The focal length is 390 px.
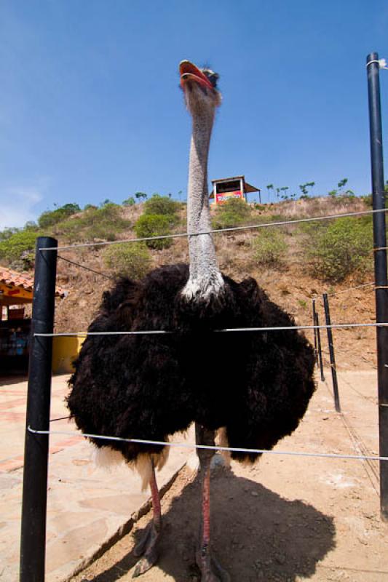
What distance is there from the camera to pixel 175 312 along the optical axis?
1.75m

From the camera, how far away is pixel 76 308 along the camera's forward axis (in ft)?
46.1

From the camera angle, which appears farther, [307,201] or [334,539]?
[307,201]

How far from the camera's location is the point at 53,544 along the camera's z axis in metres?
2.40

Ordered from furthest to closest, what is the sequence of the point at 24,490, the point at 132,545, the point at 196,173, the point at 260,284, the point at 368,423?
the point at 260,284 → the point at 368,423 → the point at 132,545 → the point at 196,173 → the point at 24,490

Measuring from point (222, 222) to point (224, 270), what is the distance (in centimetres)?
763

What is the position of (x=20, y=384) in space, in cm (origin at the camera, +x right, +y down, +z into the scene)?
(-426, 229, 953)

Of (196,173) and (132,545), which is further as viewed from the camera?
(132,545)

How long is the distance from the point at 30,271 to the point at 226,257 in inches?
371

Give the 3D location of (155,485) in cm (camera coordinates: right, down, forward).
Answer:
(-25, 127, 255)

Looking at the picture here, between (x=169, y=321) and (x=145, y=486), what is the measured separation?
1.40 m

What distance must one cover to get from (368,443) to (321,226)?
47.3 feet

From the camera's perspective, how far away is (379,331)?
2.94m

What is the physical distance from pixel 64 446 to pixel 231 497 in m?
2.19

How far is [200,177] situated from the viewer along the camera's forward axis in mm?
2086

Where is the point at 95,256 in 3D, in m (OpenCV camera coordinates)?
(-4.31, -1.52, 17.08)

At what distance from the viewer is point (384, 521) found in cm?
283

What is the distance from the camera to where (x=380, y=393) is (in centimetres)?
302

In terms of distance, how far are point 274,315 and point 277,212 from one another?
31061mm

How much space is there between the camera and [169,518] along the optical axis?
2973 mm

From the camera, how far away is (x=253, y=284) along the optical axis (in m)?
2.00

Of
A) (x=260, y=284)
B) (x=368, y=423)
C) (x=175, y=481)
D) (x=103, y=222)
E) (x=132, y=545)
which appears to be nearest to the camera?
(x=132, y=545)
